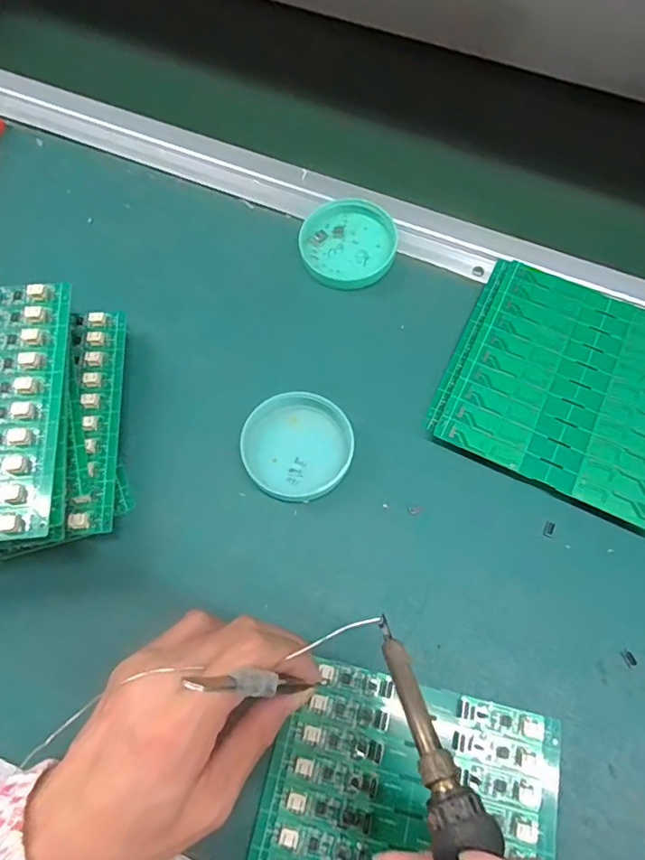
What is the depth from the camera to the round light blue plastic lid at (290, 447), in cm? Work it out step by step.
Edges: (239, 447), (355, 447)
True size across the view ~ 6.9 cm
Size in pixels = 355 - 239 = 116 px
Focal length ~ 540 px
Distance = focal length * true size / size in pixels = 540 * 6.9 / 116 = 32.1 cm
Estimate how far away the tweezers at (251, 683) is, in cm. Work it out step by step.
Edges: (181, 683), (321, 683)
True size across the view ~ 5.8 cm
Size in pixels = 321 - 181 = 140 px
Distance = focal length * true size / size in pixels = 540 * 5.8 / 140 = 22.4 cm
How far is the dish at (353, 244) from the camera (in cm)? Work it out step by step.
Edges: (297, 244), (397, 244)
True size across the view ~ 6.9 cm
Size in pixels = 397 - 297 = 100 px
Distance = focal length * true size / size in pixels = 540 * 6.9 / 100 = 37.3 cm
